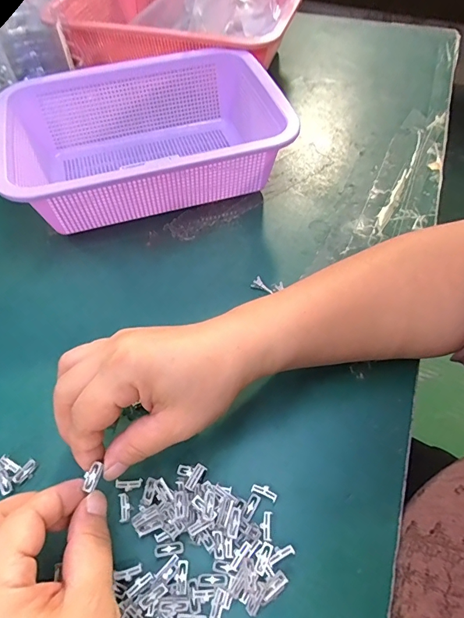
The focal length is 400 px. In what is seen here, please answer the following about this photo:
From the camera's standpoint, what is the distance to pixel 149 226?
395mm

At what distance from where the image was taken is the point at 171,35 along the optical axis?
0.453 meters

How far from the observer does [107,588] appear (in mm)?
178

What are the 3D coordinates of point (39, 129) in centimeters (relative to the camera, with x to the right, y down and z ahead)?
(-20.2, -18.8, 42.7)

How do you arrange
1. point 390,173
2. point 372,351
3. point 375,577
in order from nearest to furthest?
1. point 375,577
2. point 372,351
3. point 390,173

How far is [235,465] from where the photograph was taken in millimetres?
258

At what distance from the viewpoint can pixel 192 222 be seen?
397 millimetres

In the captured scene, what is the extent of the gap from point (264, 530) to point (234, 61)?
1.439ft

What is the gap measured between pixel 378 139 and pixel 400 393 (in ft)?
1.019

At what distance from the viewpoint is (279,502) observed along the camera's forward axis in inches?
9.65

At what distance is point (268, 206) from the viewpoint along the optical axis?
1.338 feet

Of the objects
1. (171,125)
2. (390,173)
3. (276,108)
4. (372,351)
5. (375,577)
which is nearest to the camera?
(375,577)

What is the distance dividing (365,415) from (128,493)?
16.9 centimetres

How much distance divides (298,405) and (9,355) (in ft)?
0.753

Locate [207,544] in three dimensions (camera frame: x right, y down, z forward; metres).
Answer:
(-0.014, 0.135, 0.223)

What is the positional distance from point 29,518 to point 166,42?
1.593 ft

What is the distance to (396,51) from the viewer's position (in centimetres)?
57.8

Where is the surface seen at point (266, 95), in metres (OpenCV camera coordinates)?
(0.034, -0.205, 0.395)

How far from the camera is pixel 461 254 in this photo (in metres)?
0.260

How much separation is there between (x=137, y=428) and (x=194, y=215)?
244mm

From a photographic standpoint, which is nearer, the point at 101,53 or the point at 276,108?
the point at 276,108

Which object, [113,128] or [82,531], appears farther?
[113,128]

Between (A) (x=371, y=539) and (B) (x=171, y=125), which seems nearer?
(A) (x=371, y=539)
